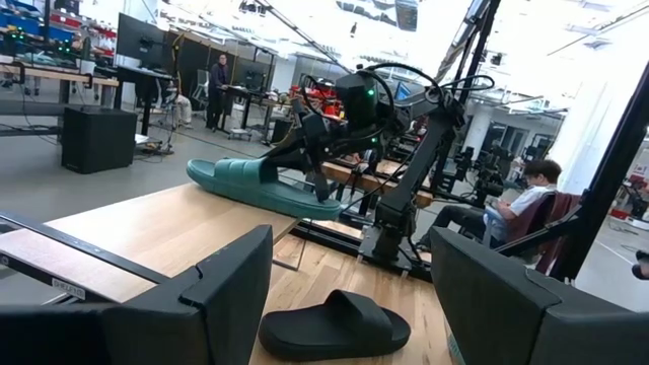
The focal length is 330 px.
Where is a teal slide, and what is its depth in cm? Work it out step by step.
Position in the image: (241, 180)
Endpoints: (258, 206), (270, 166)
Apparent span = √((270 - 258)² + (206 - 166)²) = 42 px
Actual span ≈ 7.0 cm
Depth = focal length · actual span / apparent span = 330 · 7.0 / 42 = 55.0 cm
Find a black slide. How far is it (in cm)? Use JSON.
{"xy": [346, 329], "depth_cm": 48.1}
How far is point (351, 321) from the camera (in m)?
0.482
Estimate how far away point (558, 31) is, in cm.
408.6
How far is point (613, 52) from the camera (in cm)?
394.0
